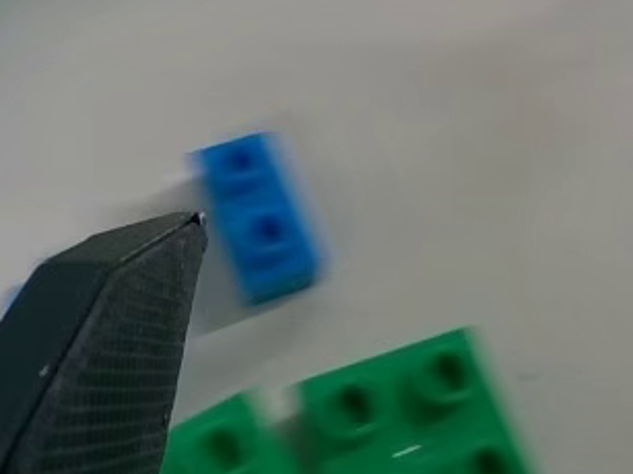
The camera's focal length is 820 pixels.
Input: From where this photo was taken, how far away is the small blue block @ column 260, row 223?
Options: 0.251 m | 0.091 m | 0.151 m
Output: 0.151 m
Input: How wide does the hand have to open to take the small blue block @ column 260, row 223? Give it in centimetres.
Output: 1.5 cm
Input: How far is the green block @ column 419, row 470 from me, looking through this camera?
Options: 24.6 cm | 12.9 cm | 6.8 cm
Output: 12.9 cm
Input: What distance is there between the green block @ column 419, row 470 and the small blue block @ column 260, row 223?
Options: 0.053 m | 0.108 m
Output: 0.053 m
